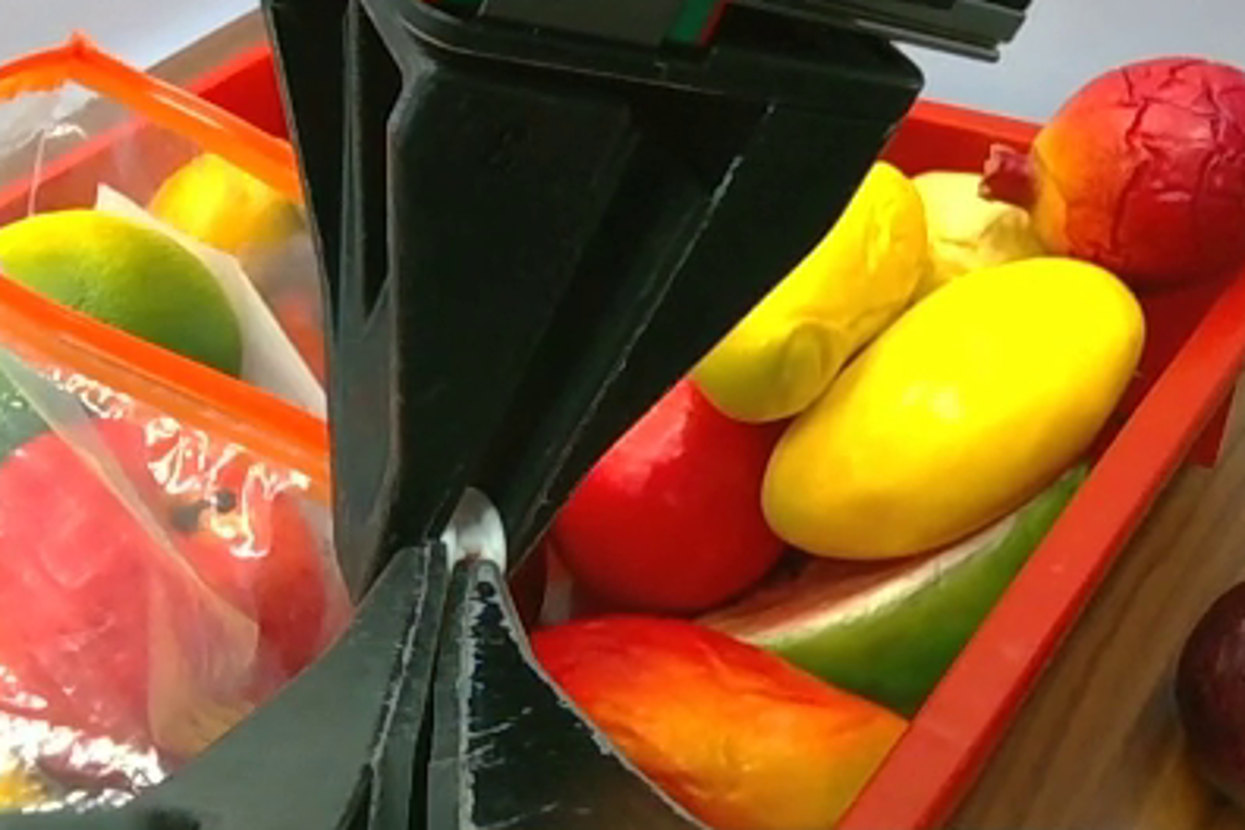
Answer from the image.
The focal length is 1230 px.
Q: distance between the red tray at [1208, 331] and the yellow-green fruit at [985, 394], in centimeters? 6.7
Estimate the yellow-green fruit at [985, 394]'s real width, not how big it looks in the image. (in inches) 2.2
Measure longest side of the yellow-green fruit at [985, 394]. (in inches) 4.4
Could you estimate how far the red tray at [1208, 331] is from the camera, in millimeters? 319
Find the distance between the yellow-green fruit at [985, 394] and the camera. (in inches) 12.1
